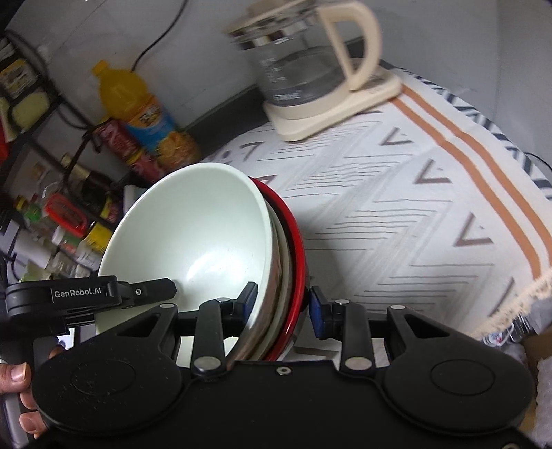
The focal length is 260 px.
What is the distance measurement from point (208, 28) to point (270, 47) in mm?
196

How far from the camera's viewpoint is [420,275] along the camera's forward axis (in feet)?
0.716

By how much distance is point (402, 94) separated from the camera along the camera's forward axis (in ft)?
1.130

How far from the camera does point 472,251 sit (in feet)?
0.668

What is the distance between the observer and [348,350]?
63 millimetres

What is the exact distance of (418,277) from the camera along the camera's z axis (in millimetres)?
218

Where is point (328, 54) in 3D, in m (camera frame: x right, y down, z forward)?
(0.062, -0.236, 0.289)

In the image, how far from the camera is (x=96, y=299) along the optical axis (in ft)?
0.420

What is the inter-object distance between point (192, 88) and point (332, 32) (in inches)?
11.86

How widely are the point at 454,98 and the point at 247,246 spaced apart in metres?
0.382

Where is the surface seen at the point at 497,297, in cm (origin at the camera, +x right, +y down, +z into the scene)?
(20.2, 6.6, 17.4)

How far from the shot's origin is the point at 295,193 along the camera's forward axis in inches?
13.01

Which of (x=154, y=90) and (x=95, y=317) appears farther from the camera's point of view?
(x=154, y=90)

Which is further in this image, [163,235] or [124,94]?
[124,94]

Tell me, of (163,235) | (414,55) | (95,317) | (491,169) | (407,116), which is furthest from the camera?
(414,55)

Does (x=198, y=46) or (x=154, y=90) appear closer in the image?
(x=198, y=46)

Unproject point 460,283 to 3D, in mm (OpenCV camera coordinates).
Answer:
(166, 52, 196)

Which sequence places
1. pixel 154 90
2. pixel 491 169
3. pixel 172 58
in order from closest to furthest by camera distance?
1. pixel 491 169
2. pixel 172 58
3. pixel 154 90

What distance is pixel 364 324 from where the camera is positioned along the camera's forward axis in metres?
0.078

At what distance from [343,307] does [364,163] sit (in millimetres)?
254

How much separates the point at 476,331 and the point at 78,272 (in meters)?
0.704

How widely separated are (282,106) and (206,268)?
27.6 centimetres

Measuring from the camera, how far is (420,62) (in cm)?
49.6
